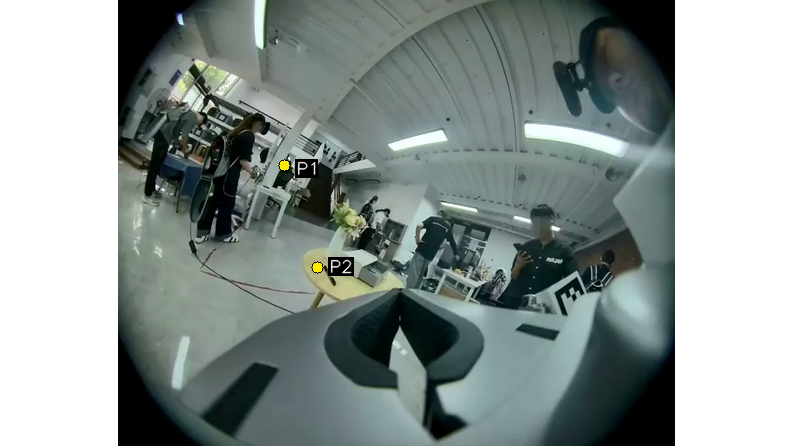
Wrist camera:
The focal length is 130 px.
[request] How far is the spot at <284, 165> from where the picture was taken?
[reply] Close to 266 centimeters.
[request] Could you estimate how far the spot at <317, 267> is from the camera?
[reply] 54 centimeters from the camera.
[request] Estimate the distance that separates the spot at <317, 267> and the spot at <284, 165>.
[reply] I'd say 378 centimeters.
